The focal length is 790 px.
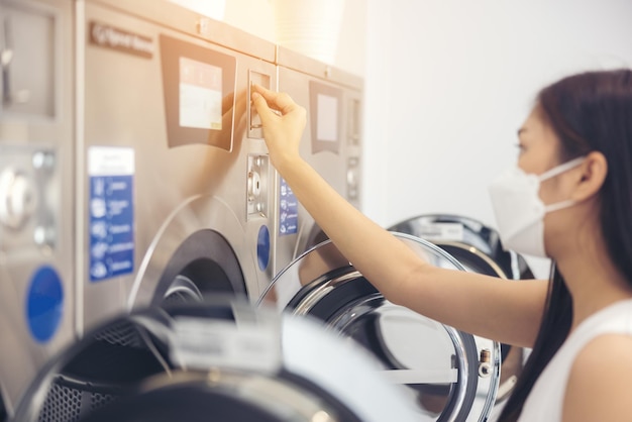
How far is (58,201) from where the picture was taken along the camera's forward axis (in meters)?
1.06

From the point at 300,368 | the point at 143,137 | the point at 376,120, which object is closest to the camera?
the point at 300,368

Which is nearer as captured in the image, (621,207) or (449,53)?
(621,207)

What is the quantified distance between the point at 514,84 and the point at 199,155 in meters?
2.36

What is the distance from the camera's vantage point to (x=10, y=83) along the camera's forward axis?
3.25ft

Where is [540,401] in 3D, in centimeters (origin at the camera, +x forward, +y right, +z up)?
(128, 36, -31)

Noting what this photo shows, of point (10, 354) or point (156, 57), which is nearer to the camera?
point (10, 354)

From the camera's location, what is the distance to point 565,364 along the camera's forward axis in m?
1.24

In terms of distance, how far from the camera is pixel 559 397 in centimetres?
122

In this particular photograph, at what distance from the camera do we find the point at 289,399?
2.97 feet

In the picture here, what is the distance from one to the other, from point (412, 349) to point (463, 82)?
177 centimetres

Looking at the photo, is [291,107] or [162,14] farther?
[291,107]

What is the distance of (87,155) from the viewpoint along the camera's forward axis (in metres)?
1.10

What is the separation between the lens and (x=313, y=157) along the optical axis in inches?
78.7

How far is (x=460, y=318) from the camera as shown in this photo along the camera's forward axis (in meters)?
1.64

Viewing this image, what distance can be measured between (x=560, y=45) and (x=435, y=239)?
118 cm

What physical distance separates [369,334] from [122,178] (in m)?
1.12

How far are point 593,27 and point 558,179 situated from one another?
231 centimetres

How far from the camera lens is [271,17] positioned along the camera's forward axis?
2.55 m

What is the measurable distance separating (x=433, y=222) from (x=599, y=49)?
3.92 ft

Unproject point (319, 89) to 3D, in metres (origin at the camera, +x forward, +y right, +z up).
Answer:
(2.04, 0.01, 0.32)

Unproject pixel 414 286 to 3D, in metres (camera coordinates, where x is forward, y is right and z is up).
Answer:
(1.66, 0.21, -0.16)

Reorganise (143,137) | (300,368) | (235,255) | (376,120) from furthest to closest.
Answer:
(376,120) > (235,255) > (143,137) > (300,368)
